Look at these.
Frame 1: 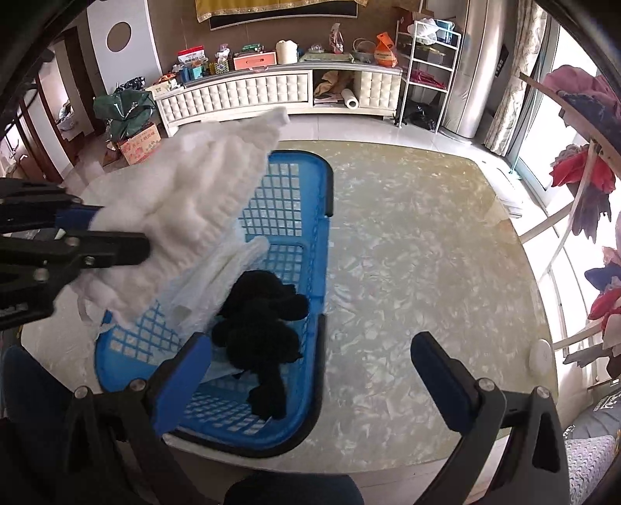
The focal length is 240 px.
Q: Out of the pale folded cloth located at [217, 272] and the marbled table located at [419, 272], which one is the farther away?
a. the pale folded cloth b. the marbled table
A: b. the marbled table
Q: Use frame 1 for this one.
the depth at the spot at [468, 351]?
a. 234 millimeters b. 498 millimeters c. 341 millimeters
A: a. 234 millimeters
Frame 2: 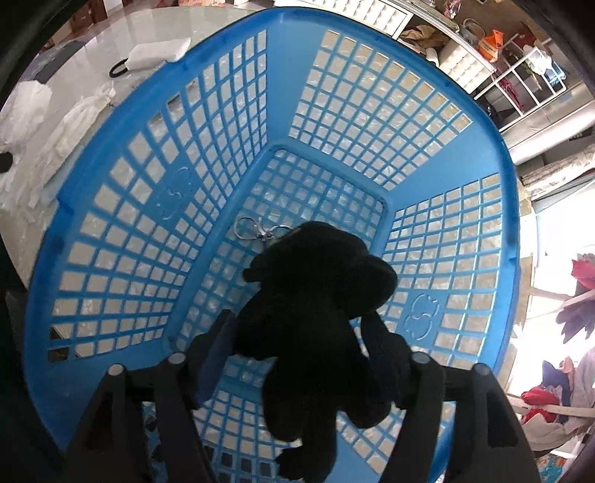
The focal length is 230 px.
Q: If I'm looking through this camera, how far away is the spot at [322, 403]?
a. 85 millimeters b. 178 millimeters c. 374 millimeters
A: a. 85 millimeters
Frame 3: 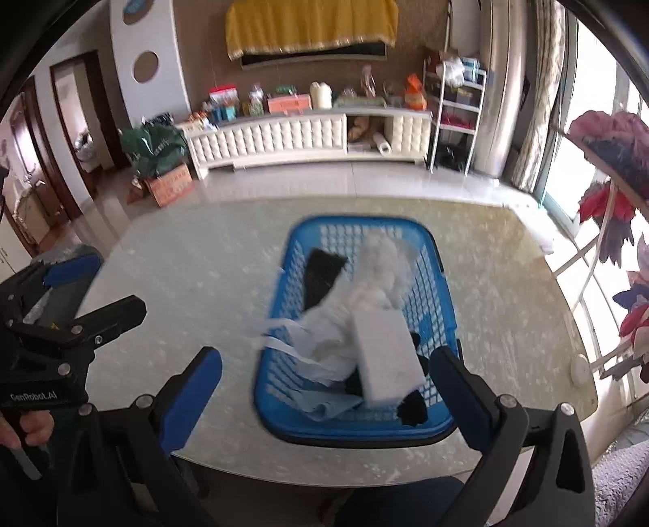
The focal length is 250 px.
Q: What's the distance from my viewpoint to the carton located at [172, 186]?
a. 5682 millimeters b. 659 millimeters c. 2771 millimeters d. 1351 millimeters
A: d. 1351 millimeters
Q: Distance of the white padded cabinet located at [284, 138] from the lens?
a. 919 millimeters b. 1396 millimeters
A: b. 1396 millimeters
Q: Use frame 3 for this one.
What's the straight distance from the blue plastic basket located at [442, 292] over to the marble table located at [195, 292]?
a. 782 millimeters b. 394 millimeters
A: b. 394 millimeters
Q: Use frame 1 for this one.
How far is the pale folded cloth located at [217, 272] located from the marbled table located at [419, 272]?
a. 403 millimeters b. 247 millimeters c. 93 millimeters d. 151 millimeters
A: b. 247 millimeters
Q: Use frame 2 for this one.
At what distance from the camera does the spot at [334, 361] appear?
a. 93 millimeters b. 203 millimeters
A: a. 93 millimeters
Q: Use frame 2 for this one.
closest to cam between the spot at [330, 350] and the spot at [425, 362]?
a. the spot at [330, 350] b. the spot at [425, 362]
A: b. the spot at [425, 362]
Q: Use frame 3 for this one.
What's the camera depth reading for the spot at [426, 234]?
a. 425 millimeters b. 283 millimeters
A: b. 283 millimeters
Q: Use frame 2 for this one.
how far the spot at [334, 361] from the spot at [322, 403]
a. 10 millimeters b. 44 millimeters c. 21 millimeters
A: c. 21 millimeters
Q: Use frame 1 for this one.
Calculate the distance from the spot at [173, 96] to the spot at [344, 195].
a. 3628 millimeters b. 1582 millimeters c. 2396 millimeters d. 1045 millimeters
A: b. 1582 millimeters
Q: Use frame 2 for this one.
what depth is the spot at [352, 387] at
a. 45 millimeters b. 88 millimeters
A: b. 88 millimeters
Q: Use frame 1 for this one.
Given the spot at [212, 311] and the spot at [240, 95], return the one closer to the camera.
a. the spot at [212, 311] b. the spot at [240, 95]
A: a. the spot at [212, 311]
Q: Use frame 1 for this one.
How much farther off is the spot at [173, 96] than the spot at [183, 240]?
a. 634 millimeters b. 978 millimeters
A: b. 978 millimeters
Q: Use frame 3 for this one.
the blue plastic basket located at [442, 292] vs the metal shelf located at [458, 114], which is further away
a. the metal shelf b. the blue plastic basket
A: a. the metal shelf
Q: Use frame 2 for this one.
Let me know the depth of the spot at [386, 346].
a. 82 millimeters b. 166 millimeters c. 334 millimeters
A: a. 82 millimeters
